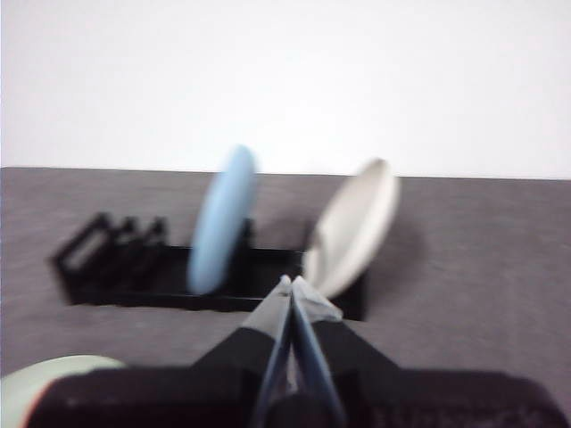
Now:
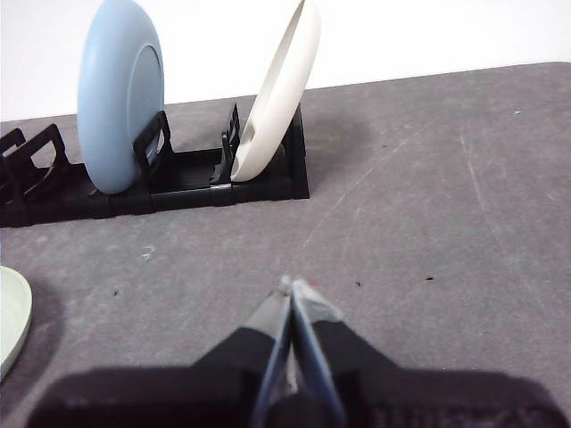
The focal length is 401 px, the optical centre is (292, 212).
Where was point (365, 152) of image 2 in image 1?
[418, 273]
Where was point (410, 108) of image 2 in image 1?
[465, 221]
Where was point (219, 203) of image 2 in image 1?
hidden
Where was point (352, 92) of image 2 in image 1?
[413, 188]
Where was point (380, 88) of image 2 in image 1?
[439, 188]
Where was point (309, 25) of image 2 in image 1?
[384, 203]
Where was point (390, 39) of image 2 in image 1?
[454, 143]
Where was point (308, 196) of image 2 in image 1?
[363, 319]
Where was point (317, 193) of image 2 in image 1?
[371, 317]
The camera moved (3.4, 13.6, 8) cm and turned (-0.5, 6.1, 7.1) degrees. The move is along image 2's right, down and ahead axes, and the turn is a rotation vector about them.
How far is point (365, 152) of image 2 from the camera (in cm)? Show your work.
Match in image 1: (418, 273)
Lens distortion: small
With the camera's turn undone = (418, 273) rotated by (0.5, -6.1, -7.1) degrees = (379, 255)
Disparity in y = 255 − 152 = 103 px
Pixels from centre = 255 − 212 = 43 px
Depth = (focal length × move down − pixels from centre × move ahead) / disparity = (401 × 13.6 − 43 × 8) / 103 = (5453.6 − 344) / 103 = 5109.6 / 103 = 49.6 cm
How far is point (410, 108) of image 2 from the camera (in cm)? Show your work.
Match in image 1: (465, 221)
Lens distortion: small
With the camera's turn undone = (465, 221) rotated by (0.5, -6.1, -7.1) degrees = (416, 199)
Disparity in y = 199 − 108 = 91 px
Pixels from centre = 199 − 212 = -13 px
Depth = (focal length × move down − pixels from centre × move ahead) / disparity = (401 × 13.6 − (-13) × 8) / 91 = (5453.6 − (-104)) / 91 = 5557.6 / 91 = 61.1 cm
